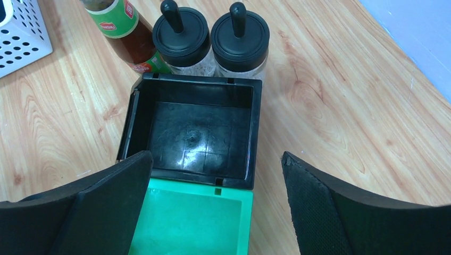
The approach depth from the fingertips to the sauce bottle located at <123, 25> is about 13.5 cm.
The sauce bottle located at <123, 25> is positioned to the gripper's left.
